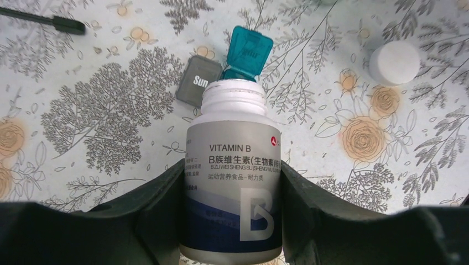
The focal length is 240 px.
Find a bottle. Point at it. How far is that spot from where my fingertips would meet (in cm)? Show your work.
Where the fingertips would meet: at (232, 165), depth ≈ 14.9 cm
Bottle: at (232, 229), depth ≈ 9.6 cm
Ahead = object depth - fingertip depth = 9.6 - 14.9 = -5.3 cm
Right of the fingertips ≈ 0.1 cm
Down from the fingertips ≈ 2.0 cm
Straight-line distance = √(ahead² + right² + down²) = √((-5.3)² + 0.1² + 2.0²) = 5.7 cm
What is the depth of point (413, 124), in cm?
21.7
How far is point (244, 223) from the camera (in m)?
0.10
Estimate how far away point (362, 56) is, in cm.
21.7
